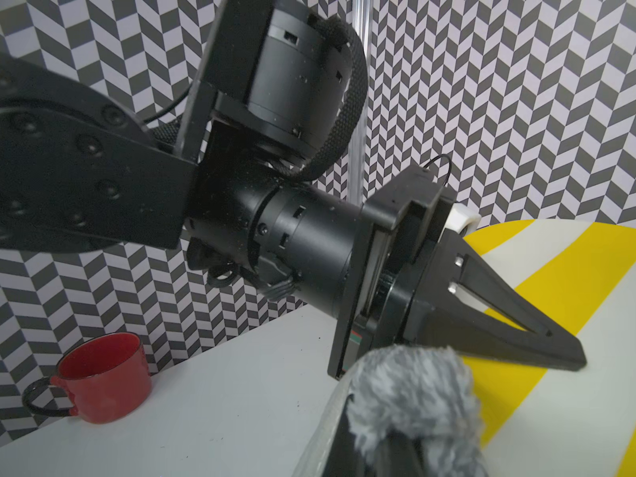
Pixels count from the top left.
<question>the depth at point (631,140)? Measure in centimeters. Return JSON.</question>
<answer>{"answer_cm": 30.8}</answer>
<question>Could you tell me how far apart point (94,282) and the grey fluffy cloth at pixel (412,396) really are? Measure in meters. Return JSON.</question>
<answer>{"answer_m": 0.545}</answer>
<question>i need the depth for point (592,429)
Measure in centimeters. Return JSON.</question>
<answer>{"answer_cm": 7.6}</answer>
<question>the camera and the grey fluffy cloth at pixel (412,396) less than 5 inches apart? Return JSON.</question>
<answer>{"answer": true}</answer>
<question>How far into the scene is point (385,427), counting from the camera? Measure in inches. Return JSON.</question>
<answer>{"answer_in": 2.4}</answer>
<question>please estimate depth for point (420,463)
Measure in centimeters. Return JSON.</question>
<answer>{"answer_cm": 5.9}</answer>
